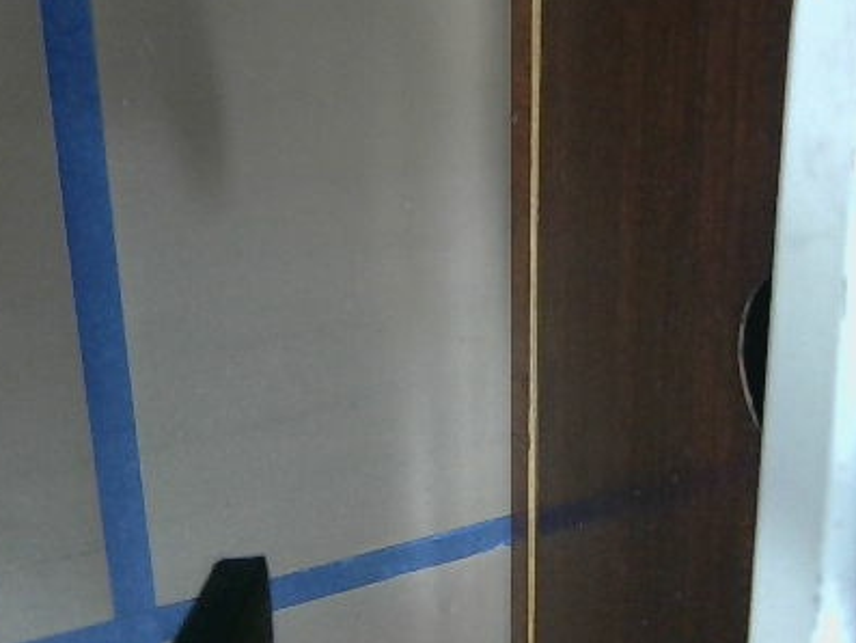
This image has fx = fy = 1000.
Q: The handle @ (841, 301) is on the left or the right of the end effector? Return JSON.
A: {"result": "right"}
